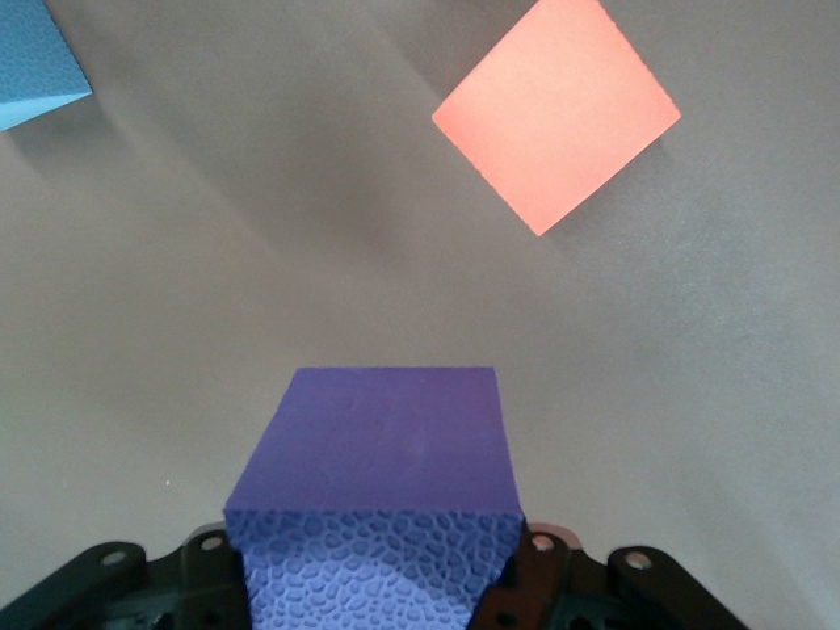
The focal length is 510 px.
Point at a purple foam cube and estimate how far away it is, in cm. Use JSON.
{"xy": [374, 512], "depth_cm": 9.9}
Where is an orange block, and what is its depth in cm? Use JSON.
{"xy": [561, 105], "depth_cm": 17.1}
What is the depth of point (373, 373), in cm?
14.8
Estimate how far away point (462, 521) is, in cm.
9.9
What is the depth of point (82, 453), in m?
0.38
